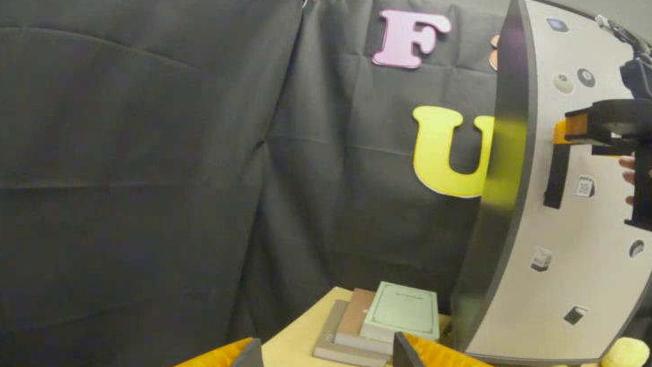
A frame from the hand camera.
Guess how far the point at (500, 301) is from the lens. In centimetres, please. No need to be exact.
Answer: 37
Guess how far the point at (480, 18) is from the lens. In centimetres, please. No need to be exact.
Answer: 84
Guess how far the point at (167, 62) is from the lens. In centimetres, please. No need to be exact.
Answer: 64
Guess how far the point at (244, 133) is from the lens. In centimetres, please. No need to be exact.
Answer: 93
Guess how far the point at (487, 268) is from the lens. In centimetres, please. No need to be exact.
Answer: 44
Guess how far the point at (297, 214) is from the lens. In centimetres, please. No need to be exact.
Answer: 97
